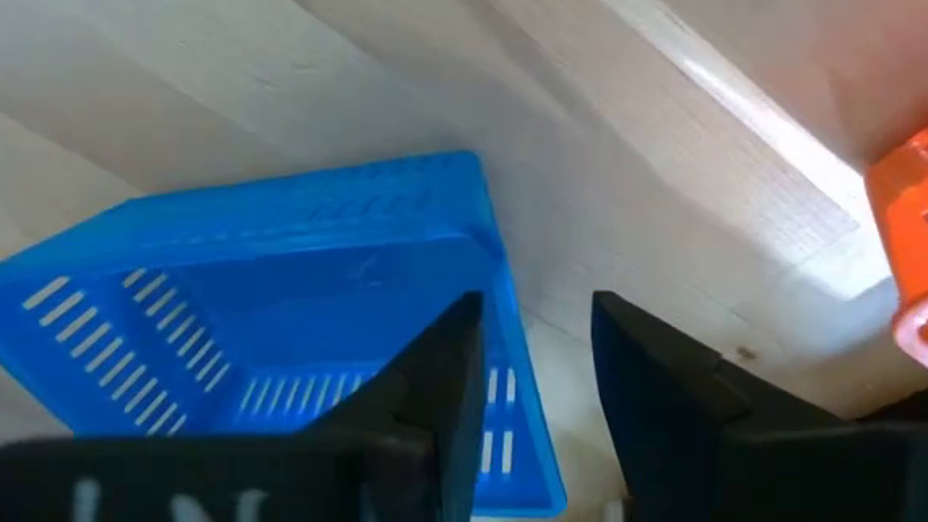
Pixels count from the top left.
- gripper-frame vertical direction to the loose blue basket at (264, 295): down
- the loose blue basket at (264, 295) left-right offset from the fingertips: 3.7 inches to the left
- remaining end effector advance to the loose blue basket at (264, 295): 3.1 inches
